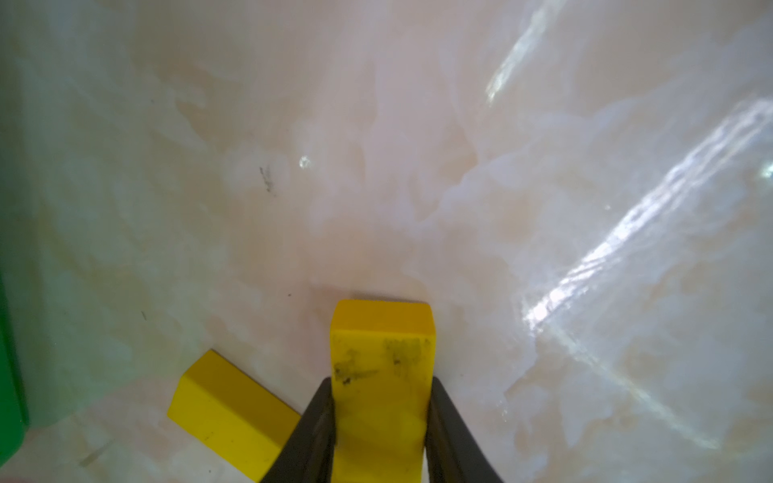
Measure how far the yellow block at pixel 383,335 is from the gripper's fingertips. about 3.1 centimeters
